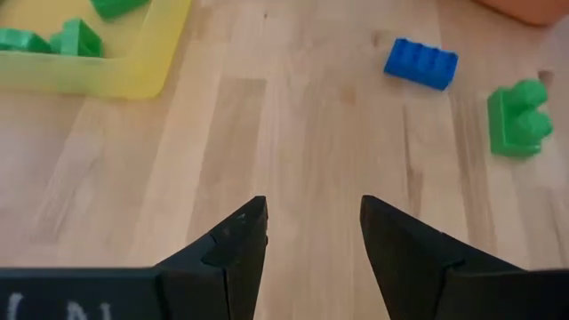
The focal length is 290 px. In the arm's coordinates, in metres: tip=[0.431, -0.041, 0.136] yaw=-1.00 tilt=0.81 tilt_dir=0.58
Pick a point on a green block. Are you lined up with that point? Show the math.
Green block: pixel (520, 125)
Spot straight below the gripper: (300, 262)
Offset right in the picture ≈ 0.184 m
Offset up in the picture ≈ 0.103 m
Picture right, in the arm's axes = (cos(yaw), sin(yaw)) = (cos(-1.00), sin(-1.00)) = (0.540, -0.841)
Picture up, in the arm's axes = (-sin(yaw), cos(yaw)) = (0.841, 0.540)
Move = offset right × picture right + offset up × picture up = 0.184 × (0.540, -0.841) + 0.103 × (0.841, 0.540) = (0.186, -0.099) m
Goal = tip + move = (0.431, -0.041) + (0.186, -0.099) = (0.617, -0.140) m
Length of the move = √(0.186² + (-0.099)²) = 0.211 m
Lined up (within 0.02 m)? 0.211 ≥ 0.02, so no
